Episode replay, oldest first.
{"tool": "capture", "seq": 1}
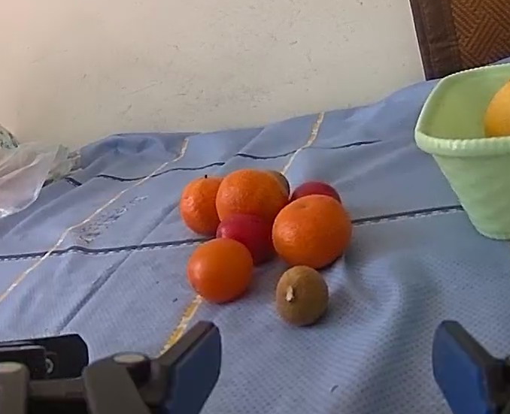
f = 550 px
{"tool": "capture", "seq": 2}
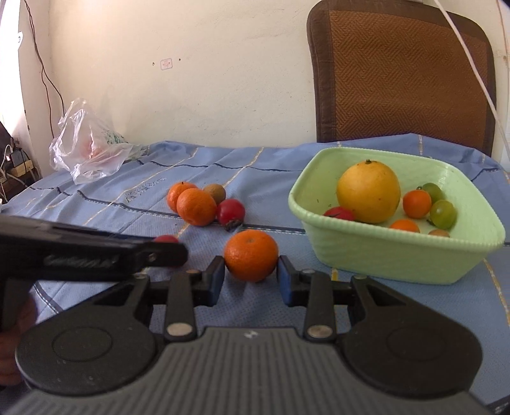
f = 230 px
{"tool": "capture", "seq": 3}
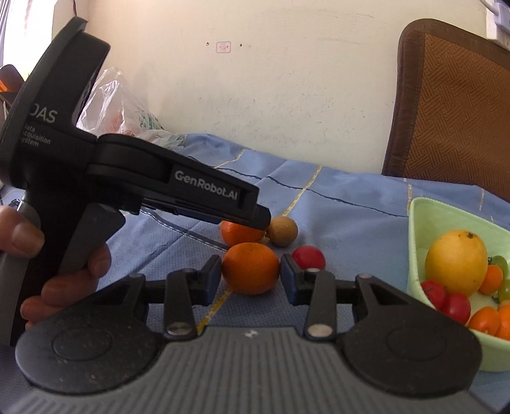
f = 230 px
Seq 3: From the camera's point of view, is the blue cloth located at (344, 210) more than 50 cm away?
no

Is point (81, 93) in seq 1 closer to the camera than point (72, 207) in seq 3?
no

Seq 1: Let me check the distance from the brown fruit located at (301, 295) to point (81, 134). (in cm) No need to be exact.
52 cm

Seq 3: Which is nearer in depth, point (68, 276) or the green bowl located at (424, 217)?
point (68, 276)

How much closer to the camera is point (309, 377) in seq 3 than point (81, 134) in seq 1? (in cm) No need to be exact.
62 cm

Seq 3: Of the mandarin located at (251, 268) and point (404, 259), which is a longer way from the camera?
point (404, 259)

